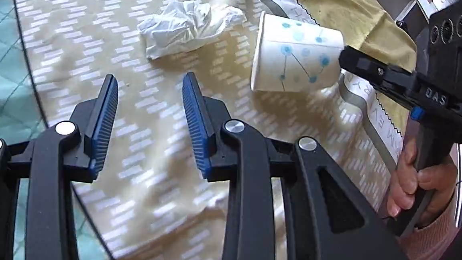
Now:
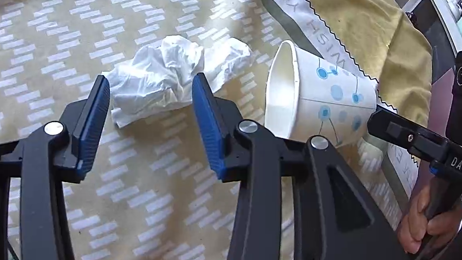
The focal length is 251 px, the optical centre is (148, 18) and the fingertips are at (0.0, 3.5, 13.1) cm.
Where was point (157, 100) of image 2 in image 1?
[180, 36]
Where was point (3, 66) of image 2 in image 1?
[61, 19]
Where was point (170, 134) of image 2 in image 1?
[188, 67]
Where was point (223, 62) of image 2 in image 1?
[224, 16]
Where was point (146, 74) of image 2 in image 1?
[173, 18]
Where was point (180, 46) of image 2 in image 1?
[194, 5]
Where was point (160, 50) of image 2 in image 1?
[183, 3]
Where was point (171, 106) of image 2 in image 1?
[189, 44]
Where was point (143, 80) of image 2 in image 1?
[171, 22]
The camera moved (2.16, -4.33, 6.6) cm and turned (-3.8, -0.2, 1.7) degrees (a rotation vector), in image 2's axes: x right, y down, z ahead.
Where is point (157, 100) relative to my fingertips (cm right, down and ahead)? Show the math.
In image 1: (180, 36)
Lens distortion: small
Without the rotation = (180, 36) rotated by (3.8, 0.2, -1.7) degrees = (181, 18)
Shift in y = 18 − 100 = -82 px
Pixels from centre = 18 − 18 = 0 px
Depth = (focal length × move down − pixels from centre × move ahead) / shift = (251 × (-4.33) − 0 × 6.6) / (-82) = (-1086.83 − 0) / (-82) = -1086.83 / (-82) = 13.3 cm
Right of the camera ≈ 0.5 cm
Down from the camera ≈ 4.5 cm
From the fingertips = (right, down, depth) − fingertips = (0.5, 4.5, 13.3) − (0.0, 3.5, 13.1) = (0.5, 1.0, 0.2) cm
Between the fingers? maybe
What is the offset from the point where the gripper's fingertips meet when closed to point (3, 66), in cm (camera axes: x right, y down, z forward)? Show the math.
In image 1: (61, 19)
Lens distortion: too large to triangulate
Estimated depth ≈ 14.4 cm
Right of the camera ≈ -9.7 cm
Down from the camera ≈ 3.2 cm
From the fingertips = (right, down, depth) − fingertips = (-9.7, 3.2, 14.4) − (0.0, 3.5, 13.1) = (-9.7, -0.3, 1.3) cm
Between the fingers? no
